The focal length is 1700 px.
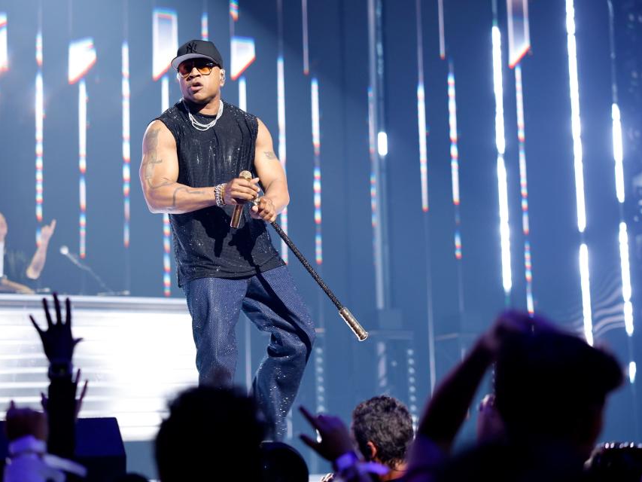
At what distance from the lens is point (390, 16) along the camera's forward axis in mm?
15690

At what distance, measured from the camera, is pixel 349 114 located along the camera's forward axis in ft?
51.8

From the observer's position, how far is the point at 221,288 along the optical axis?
666cm

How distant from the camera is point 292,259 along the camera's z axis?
15.6 m

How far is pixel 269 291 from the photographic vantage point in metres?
6.87

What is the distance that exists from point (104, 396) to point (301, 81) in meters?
5.79

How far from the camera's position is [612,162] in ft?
49.4

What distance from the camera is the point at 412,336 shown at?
1414 centimetres

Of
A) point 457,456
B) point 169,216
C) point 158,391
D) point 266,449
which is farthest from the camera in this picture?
point 158,391

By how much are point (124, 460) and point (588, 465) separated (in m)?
0.99

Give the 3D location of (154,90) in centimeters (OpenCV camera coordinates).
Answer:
(-168, -152, 1719)

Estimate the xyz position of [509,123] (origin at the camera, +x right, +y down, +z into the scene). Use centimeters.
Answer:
(173, -108, 1555)

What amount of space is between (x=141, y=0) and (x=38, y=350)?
6742 millimetres

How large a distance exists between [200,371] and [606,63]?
9.45 meters

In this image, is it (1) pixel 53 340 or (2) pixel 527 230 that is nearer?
(1) pixel 53 340

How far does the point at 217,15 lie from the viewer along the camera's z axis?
16650mm

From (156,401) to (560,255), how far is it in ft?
16.7

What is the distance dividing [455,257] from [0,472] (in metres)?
11.7

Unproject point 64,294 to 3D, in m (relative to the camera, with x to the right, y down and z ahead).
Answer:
(-2.42, 0.50, 16.00)

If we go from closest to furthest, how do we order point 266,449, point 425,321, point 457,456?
1. point 457,456
2. point 266,449
3. point 425,321

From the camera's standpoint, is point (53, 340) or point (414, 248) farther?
point (414, 248)

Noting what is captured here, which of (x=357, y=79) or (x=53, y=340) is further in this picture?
(x=357, y=79)

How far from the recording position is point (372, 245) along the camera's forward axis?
1533cm
